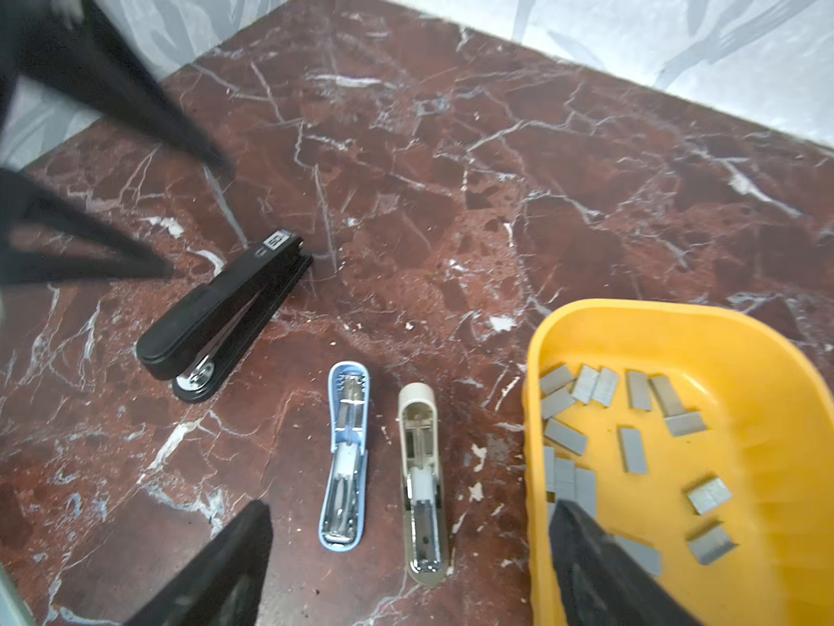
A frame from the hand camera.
Input: hey, in this photo is the yellow tray located at <818, 566> on the left or right side of the black stapler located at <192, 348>?
Output: Right
Input: Which way does the yellow tray located at <818, 566> have to go in the picture to reach the black stapler? Up or down?
Output: Up
